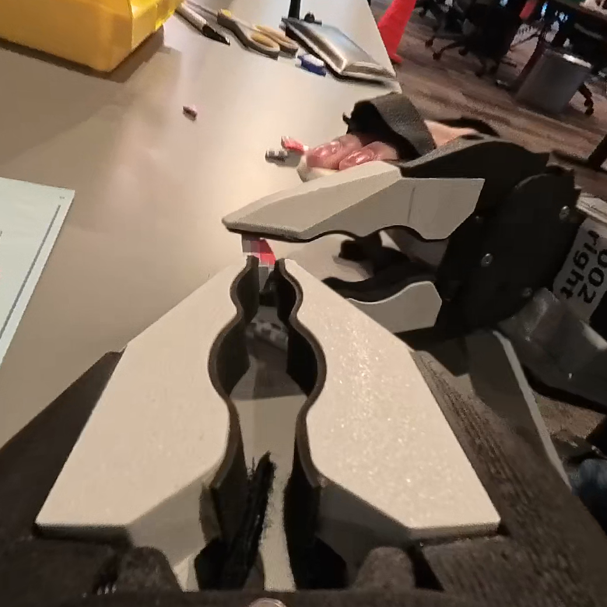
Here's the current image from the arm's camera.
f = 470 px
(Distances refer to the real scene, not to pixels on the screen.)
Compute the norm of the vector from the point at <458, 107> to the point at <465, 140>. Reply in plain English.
The actual distance between the point at <458, 107> and the point at <465, 140> is close to 355.9 centimeters.
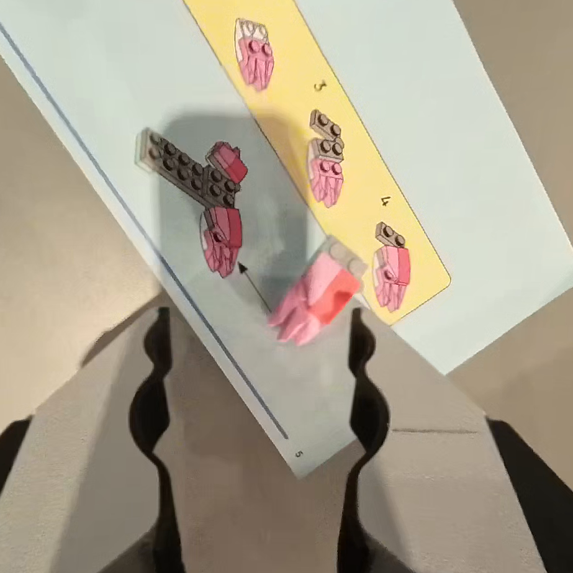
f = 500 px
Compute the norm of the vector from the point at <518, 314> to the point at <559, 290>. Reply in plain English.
The actual distance between the point at <518, 314> and the point at <559, 290> is close to 1.7 centimeters.
